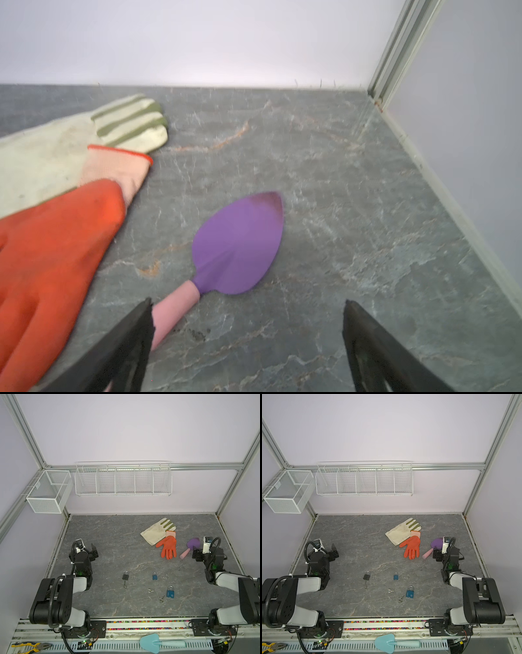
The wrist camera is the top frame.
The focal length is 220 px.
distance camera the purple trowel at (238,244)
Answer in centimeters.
19.8
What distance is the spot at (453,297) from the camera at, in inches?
7.9
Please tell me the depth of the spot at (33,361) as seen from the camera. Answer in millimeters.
133
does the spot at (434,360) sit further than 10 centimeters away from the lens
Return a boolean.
True
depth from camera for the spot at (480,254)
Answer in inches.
9.0
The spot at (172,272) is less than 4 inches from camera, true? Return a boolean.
False
